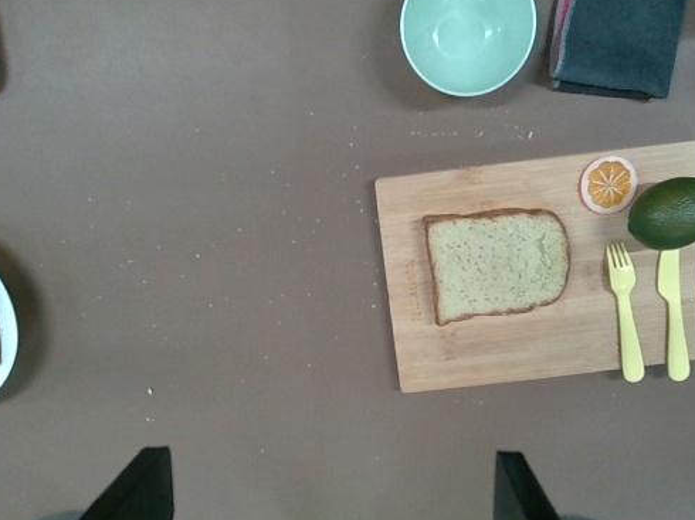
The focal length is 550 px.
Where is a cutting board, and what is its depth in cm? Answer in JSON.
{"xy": [568, 336], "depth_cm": 59.1}
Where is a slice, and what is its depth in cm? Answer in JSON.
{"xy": [495, 261], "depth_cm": 55.7}
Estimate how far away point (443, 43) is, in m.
0.53
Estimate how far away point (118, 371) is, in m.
0.63
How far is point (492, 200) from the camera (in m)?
0.56
